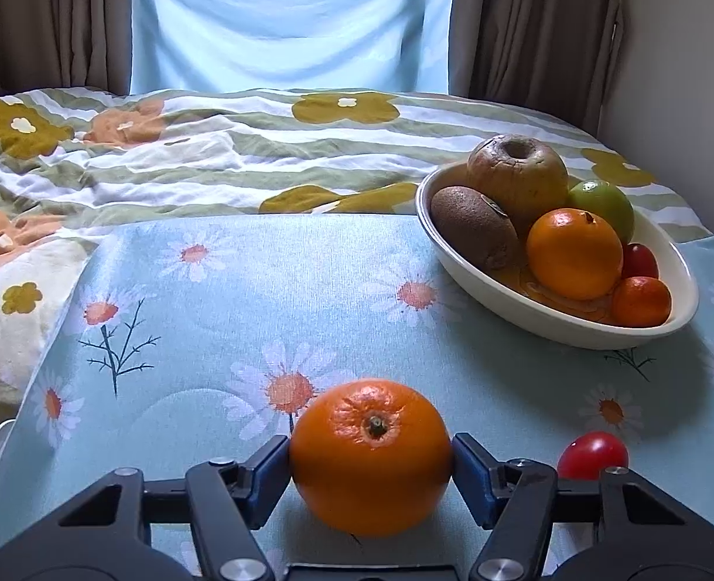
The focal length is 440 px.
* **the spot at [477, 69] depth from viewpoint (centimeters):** 133
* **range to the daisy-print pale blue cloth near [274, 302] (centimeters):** 24
